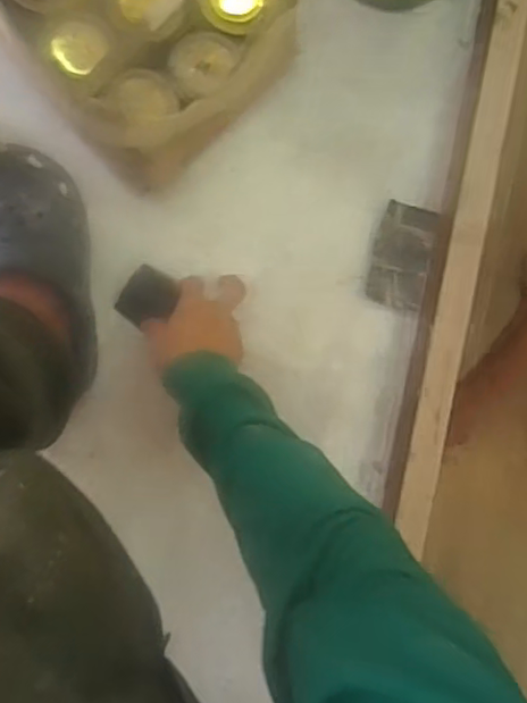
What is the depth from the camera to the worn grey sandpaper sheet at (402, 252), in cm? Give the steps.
Edges: (416, 206), (389, 310)
True size across the view ~ 11.6 cm
Size in pixels = sqrt((416 - 389)**2 + (310 - 206)**2) = 107 px
Focal length ~ 700 px
Distance = focal length * true size / size in pixels = 700 * 11.6 / 107 = 75.9 cm
